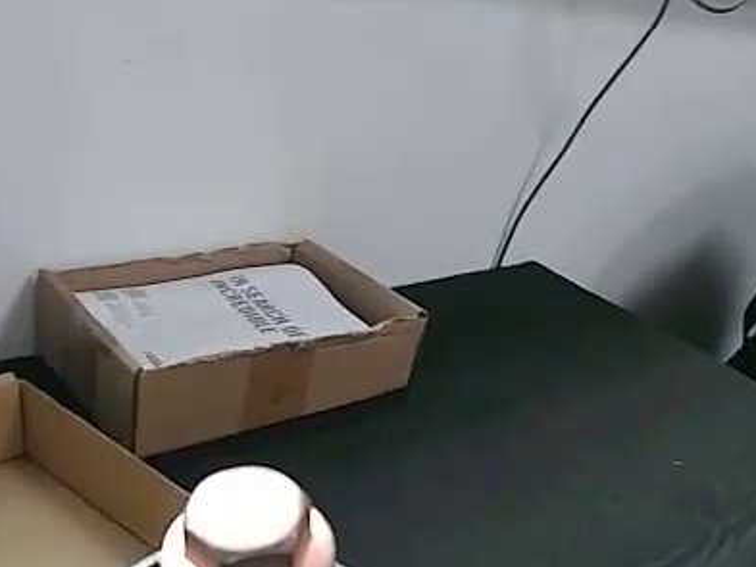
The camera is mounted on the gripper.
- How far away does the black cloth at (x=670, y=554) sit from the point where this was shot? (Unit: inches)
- 19.3 inches
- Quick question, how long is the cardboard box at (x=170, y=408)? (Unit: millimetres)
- 220 millimetres
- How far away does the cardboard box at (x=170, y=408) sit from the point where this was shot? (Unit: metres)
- 0.427 metres
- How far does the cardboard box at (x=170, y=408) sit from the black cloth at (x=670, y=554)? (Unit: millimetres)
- 288 millimetres
